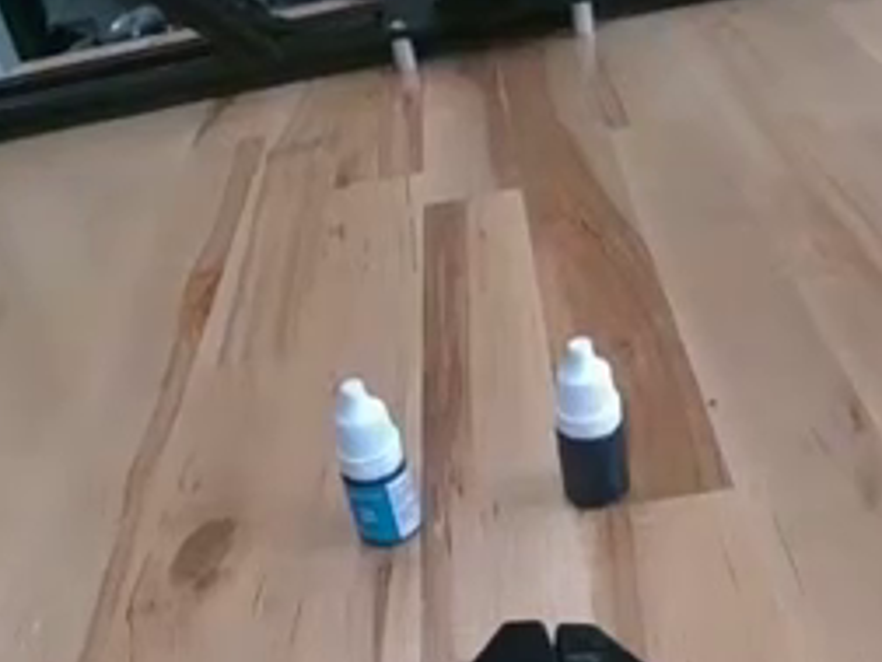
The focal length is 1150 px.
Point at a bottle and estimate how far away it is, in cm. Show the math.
Position in the image: (376, 471)
Edges: (348, 379), (394, 541)
Apparent span = sqrt((394 - 348)^2 + (541 - 379)^2) = 168 px
True span: about 4.8 cm
Distance = focal length * true span / apparent span = 1150 * 4.8 / 168 = 32.9 cm
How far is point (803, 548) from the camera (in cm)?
29.2
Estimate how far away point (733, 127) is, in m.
0.513
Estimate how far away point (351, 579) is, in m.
0.317
